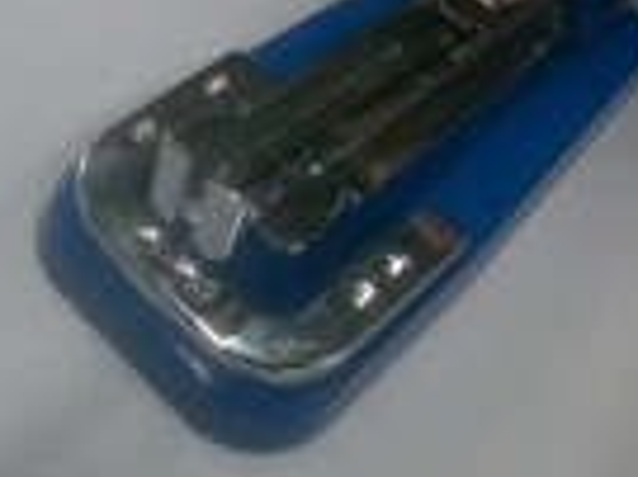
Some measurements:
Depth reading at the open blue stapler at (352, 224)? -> About 6.4 inches
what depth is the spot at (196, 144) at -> About 5.5 inches
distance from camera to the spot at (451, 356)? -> About 7.0 inches
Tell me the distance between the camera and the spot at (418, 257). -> About 6.6 inches
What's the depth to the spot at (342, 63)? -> About 6.8 inches
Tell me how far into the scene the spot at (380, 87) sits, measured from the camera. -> About 6.8 inches
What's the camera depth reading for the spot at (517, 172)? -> About 7.6 inches
